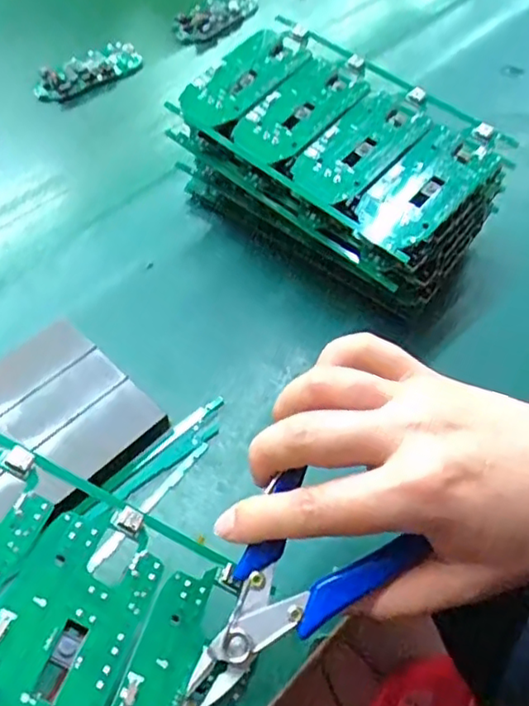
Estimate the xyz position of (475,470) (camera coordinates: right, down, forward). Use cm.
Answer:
(7.2, 4.0, 21.1)

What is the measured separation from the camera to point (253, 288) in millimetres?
415

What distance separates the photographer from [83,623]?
0.220 m

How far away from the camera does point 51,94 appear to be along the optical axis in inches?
20.60

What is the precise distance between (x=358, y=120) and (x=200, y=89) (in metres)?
0.101

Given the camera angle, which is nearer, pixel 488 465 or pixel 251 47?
pixel 488 465

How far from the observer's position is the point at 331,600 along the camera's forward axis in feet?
0.768

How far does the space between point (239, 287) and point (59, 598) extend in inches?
9.42

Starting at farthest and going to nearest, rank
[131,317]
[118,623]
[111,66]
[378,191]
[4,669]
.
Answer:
1. [111,66]
2. [131,317]
3. [378,191]
4. [118,623]
5. [4,669]

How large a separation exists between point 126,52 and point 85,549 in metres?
0.464

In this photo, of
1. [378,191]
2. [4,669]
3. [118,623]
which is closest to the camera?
[4,669]

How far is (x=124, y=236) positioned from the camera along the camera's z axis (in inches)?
17.46

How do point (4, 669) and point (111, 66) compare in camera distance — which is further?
point (111, 66)

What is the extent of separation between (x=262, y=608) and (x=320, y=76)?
1.041 feet

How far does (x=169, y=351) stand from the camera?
1.256ft

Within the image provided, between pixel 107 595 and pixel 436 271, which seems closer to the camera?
pixel 107 595

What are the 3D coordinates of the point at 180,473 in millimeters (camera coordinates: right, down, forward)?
(-45, 65, 342)

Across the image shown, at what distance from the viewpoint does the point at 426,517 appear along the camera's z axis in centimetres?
21.0

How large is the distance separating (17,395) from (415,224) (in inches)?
9.47

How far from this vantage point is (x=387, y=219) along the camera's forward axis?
342 mm

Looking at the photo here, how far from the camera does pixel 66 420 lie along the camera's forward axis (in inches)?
13.71

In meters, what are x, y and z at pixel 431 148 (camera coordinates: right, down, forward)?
(0.098, -0.120, 0.366)

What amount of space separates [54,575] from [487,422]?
16.7 centimetres
